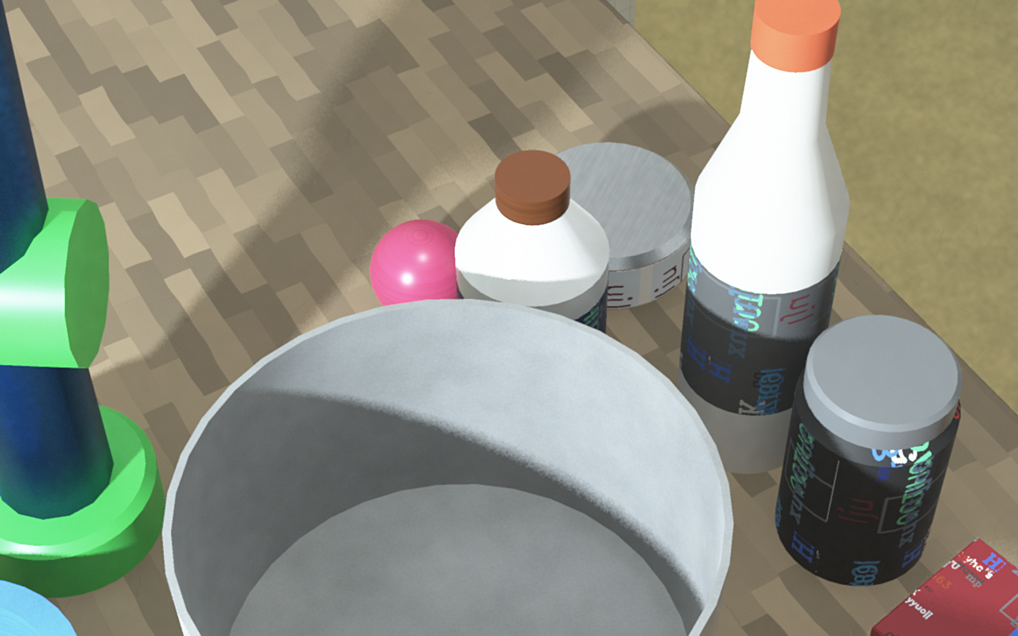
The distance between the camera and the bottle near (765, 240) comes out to 0.713 metres.
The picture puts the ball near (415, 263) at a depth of 0.843 metres.
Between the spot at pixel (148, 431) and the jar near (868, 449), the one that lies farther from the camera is the spot at pixel (148, 431).
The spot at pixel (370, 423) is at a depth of 0.770 metres.
